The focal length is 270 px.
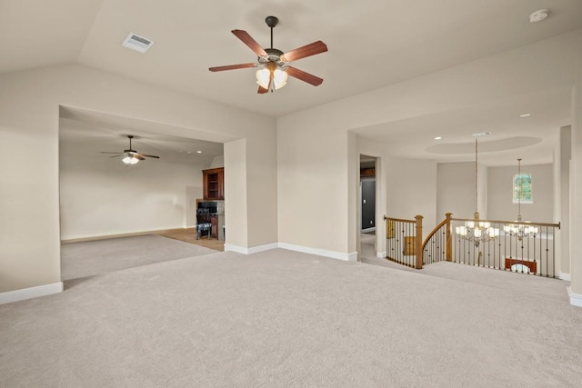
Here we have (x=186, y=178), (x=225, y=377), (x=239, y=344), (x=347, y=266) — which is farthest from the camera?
(x=186, y=178)

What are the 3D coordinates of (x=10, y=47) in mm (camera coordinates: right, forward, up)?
(-2689, 2623, 1403)

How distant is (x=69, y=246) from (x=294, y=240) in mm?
5586

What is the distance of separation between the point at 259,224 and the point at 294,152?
167cm

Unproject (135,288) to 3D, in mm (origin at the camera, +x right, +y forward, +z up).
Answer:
(-1985, 3504, -1211)

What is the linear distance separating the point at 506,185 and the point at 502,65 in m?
9.30

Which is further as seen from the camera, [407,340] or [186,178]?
[186,178]

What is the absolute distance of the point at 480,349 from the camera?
82.8 inches

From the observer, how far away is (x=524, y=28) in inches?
110

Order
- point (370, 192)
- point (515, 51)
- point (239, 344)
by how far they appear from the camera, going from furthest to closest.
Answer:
point (370, 192) → point (515, 51) → point (239, 344)

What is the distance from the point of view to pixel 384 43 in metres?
3.07

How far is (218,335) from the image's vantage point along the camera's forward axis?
7.65 feet

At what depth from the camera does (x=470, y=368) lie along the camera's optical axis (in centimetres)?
188

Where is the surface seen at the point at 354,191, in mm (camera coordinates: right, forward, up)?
(1152, 4988, 50)

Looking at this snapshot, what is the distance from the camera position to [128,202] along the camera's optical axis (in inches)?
351

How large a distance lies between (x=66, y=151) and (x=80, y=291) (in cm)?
609

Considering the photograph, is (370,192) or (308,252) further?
(370,192)

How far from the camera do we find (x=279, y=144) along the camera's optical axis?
19.7 ft

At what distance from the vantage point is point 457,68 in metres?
3.62

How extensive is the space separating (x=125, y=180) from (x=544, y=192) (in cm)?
1456

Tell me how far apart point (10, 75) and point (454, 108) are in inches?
213

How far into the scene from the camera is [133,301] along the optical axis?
309 cm

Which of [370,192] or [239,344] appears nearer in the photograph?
[239,344]
